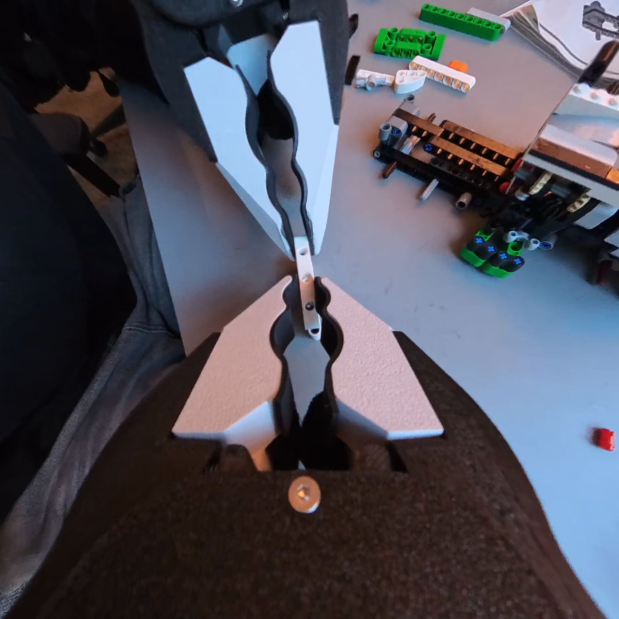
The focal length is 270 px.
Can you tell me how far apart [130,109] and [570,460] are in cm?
42.3

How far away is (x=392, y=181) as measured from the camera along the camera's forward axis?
0.202 meters

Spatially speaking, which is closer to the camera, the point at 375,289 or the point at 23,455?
the point at 375,289

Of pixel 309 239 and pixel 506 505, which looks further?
pixel 309 239

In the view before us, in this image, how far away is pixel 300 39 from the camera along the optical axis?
120mm

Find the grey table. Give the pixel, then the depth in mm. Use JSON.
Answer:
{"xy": [435, 313], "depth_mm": 172}

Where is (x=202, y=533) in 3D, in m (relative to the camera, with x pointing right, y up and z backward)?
(-0.018, -0.037, -0.045)

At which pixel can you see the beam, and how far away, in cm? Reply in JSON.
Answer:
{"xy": [306, 282], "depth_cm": 14.8}

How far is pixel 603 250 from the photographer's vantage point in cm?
16.6

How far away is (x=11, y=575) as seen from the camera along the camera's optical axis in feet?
0.831

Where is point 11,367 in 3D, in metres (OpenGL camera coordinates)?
(-0.203, -0.039, -0.183)

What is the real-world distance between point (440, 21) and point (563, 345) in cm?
28.8

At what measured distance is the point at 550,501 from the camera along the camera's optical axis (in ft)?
0.455

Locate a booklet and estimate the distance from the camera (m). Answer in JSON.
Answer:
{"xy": [562, 31], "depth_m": 0.216}

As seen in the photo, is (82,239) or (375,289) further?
(82,239)

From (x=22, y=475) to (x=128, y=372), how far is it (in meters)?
0.113

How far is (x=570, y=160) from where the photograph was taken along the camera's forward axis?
0.122 m

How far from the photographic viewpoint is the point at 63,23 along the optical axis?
22.6cm

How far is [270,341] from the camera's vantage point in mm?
91

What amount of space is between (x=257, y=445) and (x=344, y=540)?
0.108 ft
